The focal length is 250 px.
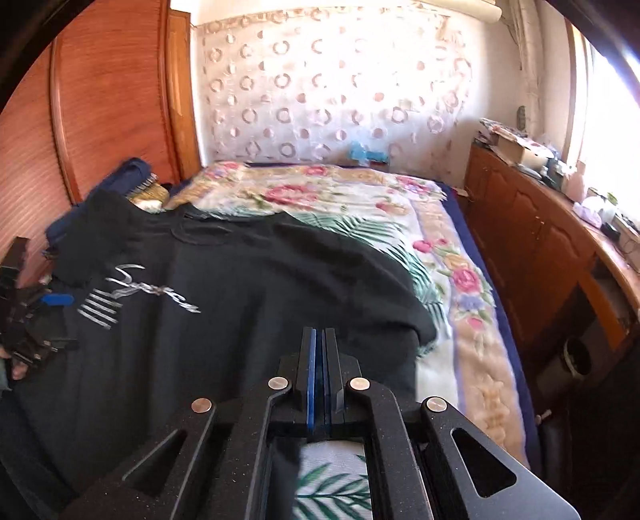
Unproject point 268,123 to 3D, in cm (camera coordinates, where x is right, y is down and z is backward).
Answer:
(-42.1, -126.3, -182.3)

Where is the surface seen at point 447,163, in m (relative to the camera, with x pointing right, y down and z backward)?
(1.027, -0.887, -1.705)

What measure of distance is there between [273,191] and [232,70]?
4.673 ft

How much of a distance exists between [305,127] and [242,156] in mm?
650

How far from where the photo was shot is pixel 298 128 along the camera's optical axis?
1821 mm

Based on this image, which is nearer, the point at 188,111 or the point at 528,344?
the point at 528,344

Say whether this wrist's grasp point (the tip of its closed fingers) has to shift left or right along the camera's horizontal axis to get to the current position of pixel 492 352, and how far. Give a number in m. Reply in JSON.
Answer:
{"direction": "right", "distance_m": 0.421}

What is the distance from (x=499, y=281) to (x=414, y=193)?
0.71m

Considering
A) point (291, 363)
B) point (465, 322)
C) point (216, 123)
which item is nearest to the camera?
point (291, 363)

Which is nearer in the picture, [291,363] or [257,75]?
[291,363]

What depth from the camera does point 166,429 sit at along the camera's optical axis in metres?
0.05

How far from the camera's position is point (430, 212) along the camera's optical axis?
3.488 feet

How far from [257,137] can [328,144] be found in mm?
628

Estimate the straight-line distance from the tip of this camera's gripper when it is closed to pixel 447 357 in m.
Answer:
0.51

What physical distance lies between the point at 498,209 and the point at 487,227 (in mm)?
160

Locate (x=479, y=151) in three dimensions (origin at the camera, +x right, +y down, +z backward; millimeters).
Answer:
(1166, -896, -1418)

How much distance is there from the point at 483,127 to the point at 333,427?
2.09m

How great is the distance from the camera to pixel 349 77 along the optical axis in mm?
1465

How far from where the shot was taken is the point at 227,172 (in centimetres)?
135.8

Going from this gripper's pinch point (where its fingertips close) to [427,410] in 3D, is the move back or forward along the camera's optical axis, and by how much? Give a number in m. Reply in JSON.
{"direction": "back", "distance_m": 0.068}

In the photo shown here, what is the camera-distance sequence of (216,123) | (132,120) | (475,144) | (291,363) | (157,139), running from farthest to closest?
(216,123) → (475,144) → (157,139) → (132,120) → (291,363)

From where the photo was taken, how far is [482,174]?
1408mm

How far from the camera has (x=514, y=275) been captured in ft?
3.46

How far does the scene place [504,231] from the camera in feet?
3.83

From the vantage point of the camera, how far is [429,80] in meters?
1.32

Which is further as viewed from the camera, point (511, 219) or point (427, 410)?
point (511, 219)

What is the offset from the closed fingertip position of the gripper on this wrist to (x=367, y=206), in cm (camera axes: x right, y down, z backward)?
(21.0, -33.8, -95.7)
